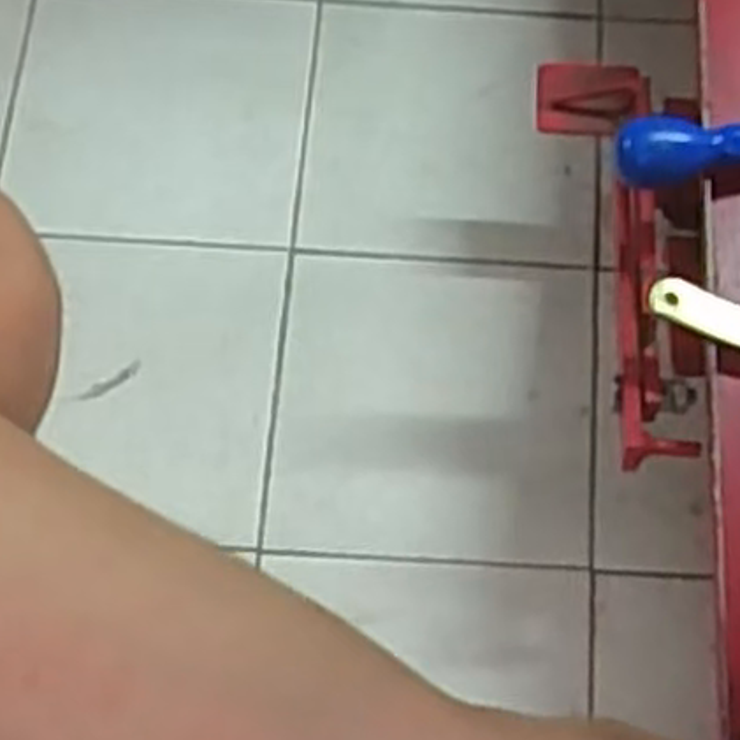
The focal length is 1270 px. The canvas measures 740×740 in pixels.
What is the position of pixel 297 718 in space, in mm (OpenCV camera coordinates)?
(-13, 64, 237)

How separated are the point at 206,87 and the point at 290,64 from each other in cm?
6.0

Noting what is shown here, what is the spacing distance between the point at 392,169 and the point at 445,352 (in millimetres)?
132

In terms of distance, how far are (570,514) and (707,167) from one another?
240 mm

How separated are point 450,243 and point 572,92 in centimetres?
14.2

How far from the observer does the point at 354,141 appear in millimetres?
856

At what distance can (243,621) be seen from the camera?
0.245 metres

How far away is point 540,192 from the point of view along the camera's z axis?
0.832m

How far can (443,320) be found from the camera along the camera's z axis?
32.04 inches

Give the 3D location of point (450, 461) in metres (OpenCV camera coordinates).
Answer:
(0.050, 0.056, 0.779)

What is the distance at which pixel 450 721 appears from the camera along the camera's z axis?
240mm

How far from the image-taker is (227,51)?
89.2cm

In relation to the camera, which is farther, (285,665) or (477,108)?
(477,108)

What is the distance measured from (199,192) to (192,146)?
0.119 ft

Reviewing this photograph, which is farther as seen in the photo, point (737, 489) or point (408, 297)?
point (408, 297)

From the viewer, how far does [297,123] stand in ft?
2.844

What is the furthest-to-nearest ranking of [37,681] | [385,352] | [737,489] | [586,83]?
1. [385,352]
2. [586,83]
3. [737,489]
4. [37,681]

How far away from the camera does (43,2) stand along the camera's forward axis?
0.913 meters

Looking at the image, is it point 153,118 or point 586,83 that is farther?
point 153,118

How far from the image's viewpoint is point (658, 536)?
75.2cm

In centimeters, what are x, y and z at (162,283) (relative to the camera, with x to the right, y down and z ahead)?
(-13.2, -5.5, 83.0)

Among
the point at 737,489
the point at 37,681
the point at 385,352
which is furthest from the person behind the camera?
the point at 385,352

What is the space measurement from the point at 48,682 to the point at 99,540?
0.089 ft
